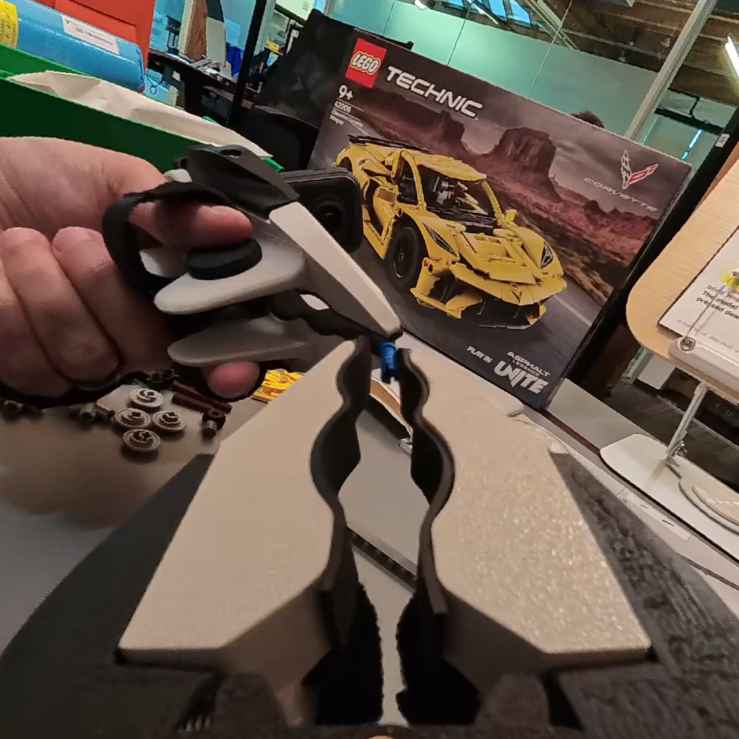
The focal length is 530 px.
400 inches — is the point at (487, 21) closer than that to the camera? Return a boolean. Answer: true
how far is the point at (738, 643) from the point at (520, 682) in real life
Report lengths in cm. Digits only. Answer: 2.8
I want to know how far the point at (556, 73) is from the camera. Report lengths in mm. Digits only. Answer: 4223
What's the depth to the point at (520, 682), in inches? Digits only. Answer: 2.2
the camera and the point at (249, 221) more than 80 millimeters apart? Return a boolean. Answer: true
